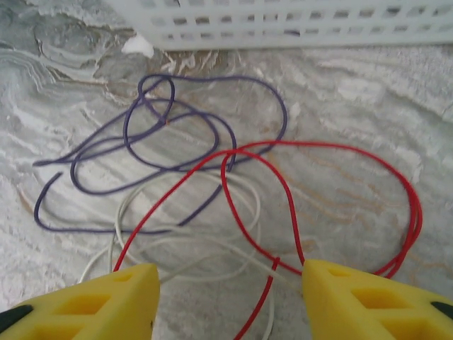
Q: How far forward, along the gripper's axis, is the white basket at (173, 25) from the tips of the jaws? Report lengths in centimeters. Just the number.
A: 7.7
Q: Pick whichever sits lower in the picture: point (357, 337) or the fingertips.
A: point (357, 337)
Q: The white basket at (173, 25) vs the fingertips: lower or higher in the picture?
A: higher
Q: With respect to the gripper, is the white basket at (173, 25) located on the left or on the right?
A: left
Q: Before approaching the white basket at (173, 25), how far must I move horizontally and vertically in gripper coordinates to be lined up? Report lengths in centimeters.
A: 2.6 to the left / 7.9 up
